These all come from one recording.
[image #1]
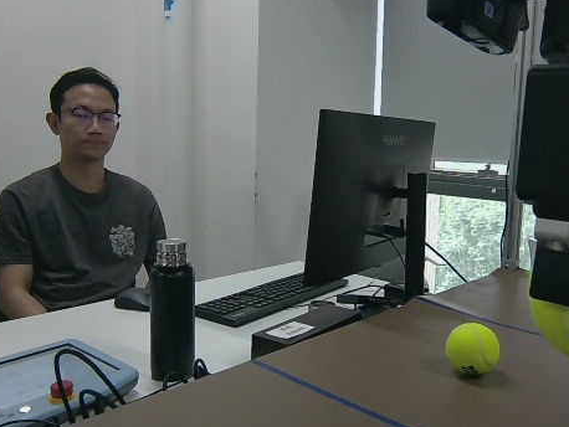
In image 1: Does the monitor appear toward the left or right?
right
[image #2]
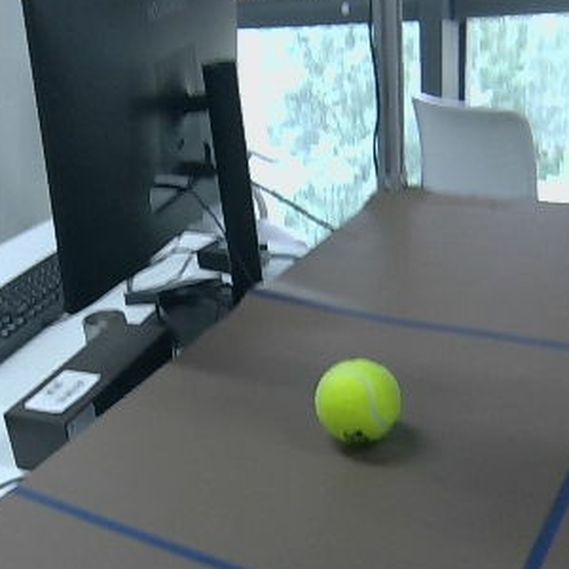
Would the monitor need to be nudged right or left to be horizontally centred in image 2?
right
